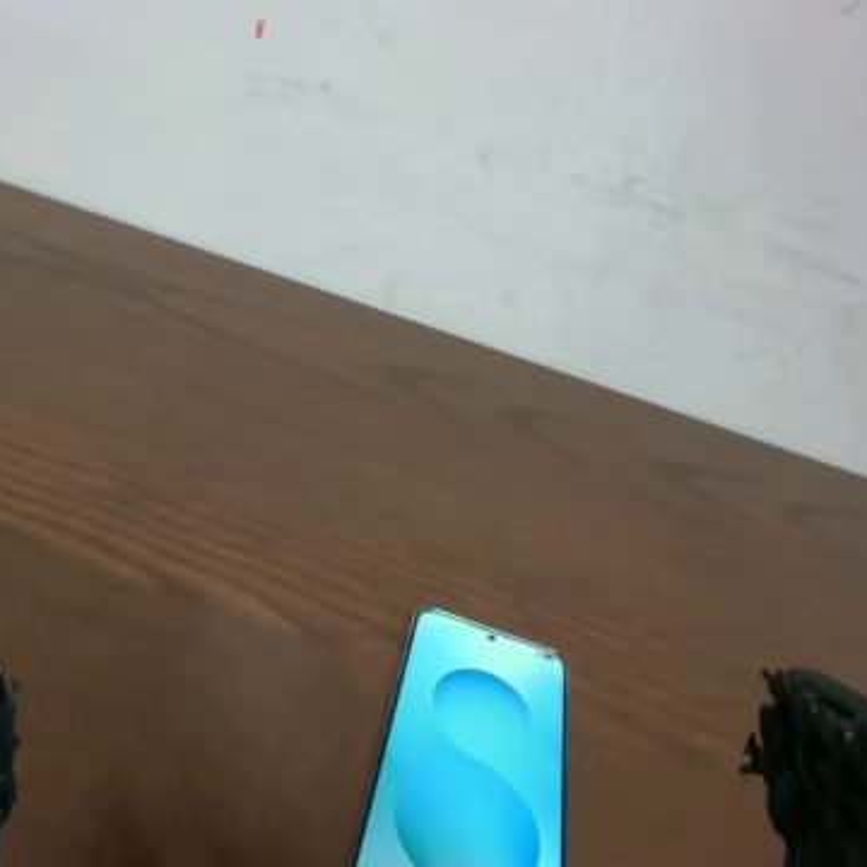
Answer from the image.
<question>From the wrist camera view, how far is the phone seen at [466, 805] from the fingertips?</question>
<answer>Approx. 201 mm.</answer>
